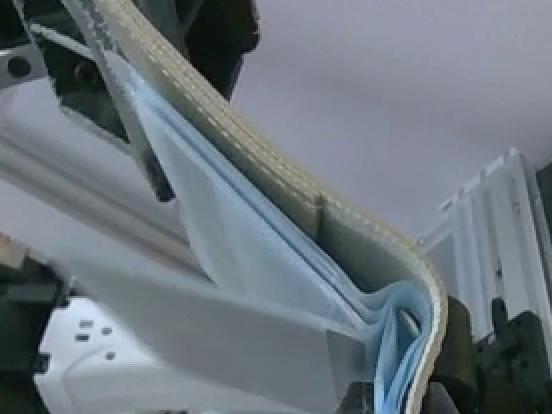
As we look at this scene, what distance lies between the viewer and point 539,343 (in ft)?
1.838

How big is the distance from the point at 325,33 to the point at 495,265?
0.243 metres

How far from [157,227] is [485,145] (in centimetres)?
33.1

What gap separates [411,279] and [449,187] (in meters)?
0.660

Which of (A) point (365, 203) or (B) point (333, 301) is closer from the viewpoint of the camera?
(B) point (333, 301)

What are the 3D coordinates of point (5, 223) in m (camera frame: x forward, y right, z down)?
(0.796, -0.253, 0.018)

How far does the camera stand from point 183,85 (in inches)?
5.40

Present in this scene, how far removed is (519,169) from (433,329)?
0.633 meters

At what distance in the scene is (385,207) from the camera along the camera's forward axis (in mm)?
790

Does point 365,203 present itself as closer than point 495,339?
No

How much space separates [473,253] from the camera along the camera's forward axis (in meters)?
0.703

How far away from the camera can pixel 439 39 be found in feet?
2.181

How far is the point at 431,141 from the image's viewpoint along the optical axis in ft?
2.401

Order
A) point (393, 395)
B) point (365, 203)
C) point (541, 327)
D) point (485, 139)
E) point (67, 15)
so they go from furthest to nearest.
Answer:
point (365, 203) > point (485, 139) > point (541, 327) > point (67, 15) > point (393, 395)

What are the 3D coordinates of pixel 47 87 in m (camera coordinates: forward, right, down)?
(0.732, -0.193, -0.100)

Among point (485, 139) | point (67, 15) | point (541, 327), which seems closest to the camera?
point (67, 15)

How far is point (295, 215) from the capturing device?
0.128 m

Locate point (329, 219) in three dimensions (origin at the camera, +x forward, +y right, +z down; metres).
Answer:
(0.126, 0.009, 0.002)

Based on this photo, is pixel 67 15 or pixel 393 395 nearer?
pixel 393 395

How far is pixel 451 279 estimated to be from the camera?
71.1 cm

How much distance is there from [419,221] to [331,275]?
0.685m

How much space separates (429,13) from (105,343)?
371 mm

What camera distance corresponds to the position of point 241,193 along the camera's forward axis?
0.134m
